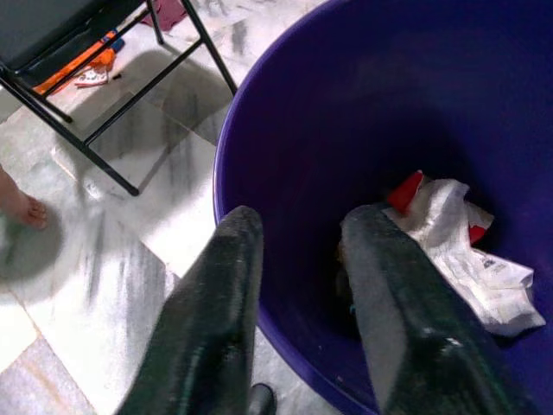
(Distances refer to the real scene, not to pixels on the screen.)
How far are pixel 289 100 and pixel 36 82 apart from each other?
0.66 metres

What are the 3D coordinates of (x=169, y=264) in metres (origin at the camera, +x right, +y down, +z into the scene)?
(-0.248, 0.142, 0.836)

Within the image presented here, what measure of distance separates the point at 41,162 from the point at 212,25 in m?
0.69

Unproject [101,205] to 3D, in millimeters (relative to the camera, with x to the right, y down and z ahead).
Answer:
(-469, 3, 954)

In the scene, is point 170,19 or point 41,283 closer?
point 41,283

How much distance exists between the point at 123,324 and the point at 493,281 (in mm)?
753

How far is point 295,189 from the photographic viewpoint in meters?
0.30

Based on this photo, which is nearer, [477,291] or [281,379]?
[477,291]

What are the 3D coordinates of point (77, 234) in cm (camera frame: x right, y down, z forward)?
(-52.4, 8.1, 93.6)

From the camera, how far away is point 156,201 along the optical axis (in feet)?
3.00

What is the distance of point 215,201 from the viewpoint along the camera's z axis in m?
0.21

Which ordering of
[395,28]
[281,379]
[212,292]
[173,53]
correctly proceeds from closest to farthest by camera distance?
1. [212,292]
2. [395,28]
3. [281,379]
4. [173,53]

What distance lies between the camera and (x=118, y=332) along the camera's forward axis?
802mm

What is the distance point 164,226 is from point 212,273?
85.4 cm

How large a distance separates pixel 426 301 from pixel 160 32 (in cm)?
127.8

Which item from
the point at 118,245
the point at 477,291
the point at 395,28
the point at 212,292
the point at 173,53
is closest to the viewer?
the point at 212,292

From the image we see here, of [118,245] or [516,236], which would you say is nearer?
[516,236]

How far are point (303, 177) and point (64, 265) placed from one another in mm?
850

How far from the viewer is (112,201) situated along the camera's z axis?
0.95 m

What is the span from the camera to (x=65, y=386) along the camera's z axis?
2.570ft

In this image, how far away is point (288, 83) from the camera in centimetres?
25.1

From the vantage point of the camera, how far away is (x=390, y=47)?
26.2cm

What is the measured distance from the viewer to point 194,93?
1.04 m
